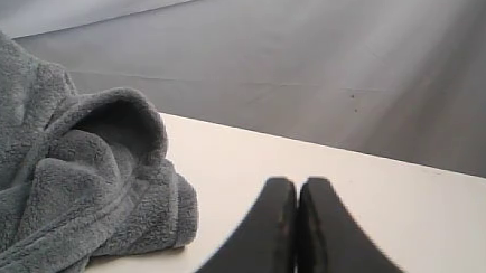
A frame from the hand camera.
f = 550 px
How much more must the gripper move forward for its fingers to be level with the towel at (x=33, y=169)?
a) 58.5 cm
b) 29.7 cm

b

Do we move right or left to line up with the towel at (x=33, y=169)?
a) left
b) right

a

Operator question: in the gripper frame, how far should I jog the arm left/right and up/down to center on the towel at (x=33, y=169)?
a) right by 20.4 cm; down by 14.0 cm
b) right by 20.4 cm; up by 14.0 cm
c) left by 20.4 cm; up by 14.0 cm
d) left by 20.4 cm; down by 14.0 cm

d

